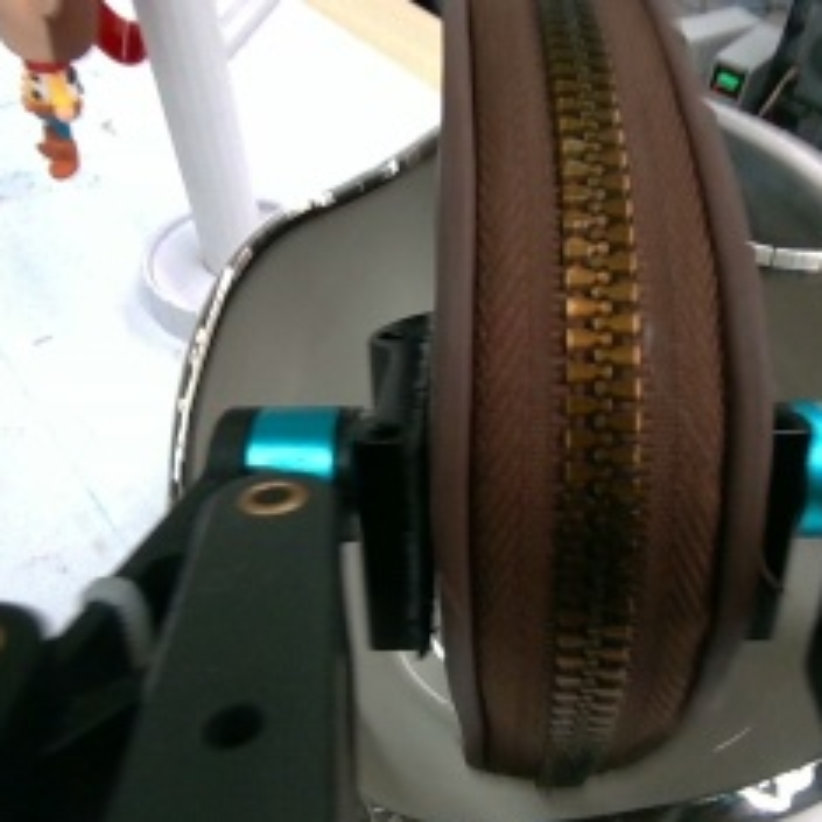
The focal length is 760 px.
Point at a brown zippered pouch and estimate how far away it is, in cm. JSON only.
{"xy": [596, 383], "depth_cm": 7.1}
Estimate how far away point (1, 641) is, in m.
0.06
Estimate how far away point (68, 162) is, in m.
0.18
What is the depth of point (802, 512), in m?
0.09
